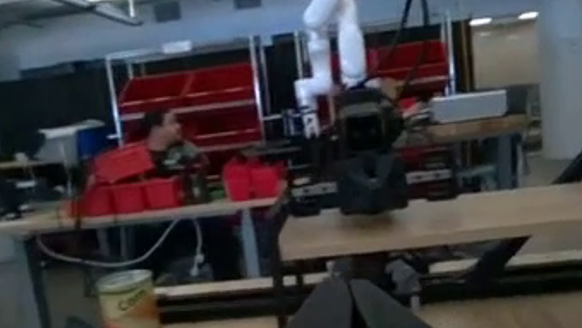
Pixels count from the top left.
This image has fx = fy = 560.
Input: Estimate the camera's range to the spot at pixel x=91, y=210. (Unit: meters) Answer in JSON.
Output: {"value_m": 2.49}
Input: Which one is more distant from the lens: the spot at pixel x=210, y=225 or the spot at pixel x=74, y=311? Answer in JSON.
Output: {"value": "spot at pixel x=74, y=311"}
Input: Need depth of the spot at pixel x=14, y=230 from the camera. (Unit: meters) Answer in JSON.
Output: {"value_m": 2.51}
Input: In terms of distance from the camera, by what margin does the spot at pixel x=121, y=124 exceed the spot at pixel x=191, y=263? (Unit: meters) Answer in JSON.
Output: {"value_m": 1.50}
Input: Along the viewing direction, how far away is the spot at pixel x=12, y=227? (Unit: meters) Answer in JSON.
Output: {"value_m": 2.52}
